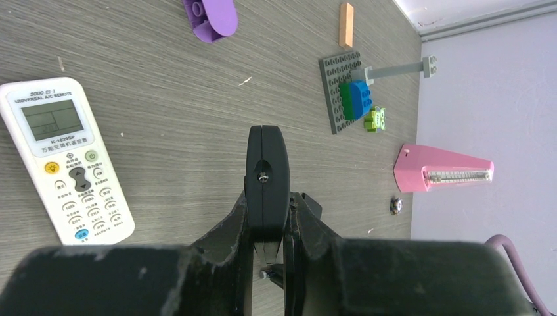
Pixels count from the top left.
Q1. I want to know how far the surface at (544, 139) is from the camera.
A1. 68.8 centimetres

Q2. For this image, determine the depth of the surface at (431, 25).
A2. 84.2 centimetres

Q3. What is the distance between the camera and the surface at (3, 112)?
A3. 17.7 centimetres

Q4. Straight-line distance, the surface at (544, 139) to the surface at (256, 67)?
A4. 75.7 centimetres

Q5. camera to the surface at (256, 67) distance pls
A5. 36.4 centimetres

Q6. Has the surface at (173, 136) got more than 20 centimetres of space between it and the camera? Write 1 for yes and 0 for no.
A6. 1

